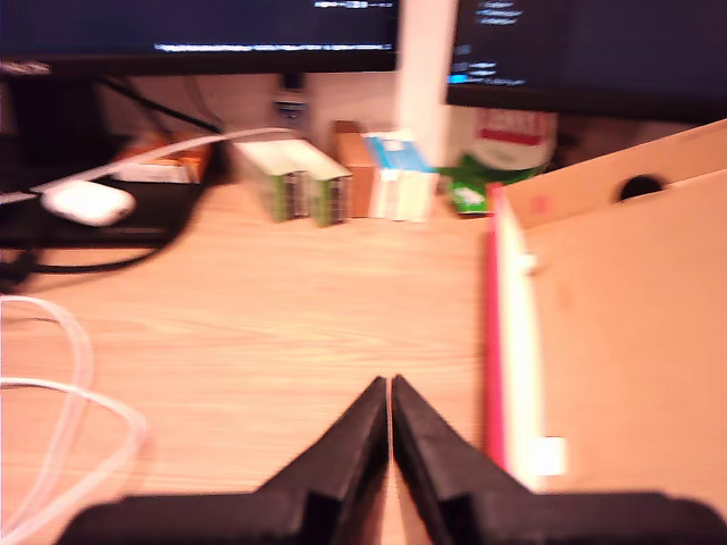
Prompt: Distance of point 688,228 from the lens? Roughly is fine.
Response: The depth of point 688,228 is 36 cm.

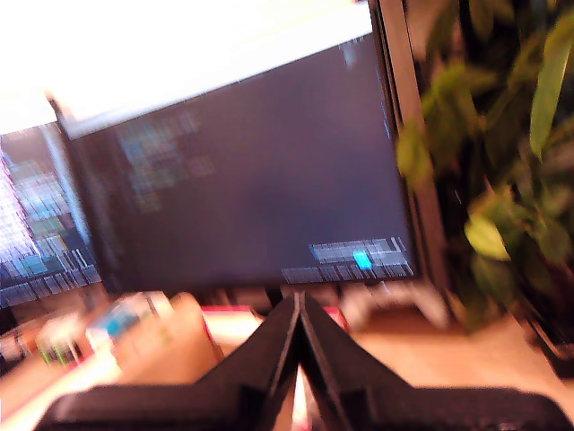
Prompt: Distance of point 194,255 from the lens? Roughly is fine.
Response: The depth of point 194,255 is 63 cm.

